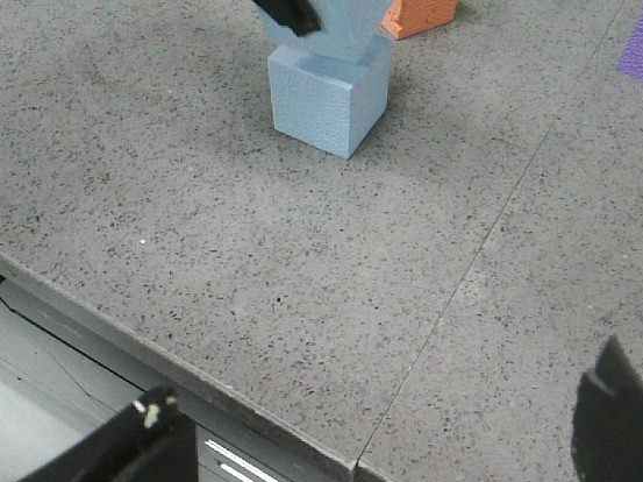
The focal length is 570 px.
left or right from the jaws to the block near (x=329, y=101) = left
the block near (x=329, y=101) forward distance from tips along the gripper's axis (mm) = 278
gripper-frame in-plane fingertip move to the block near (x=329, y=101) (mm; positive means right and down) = (-30, -41)
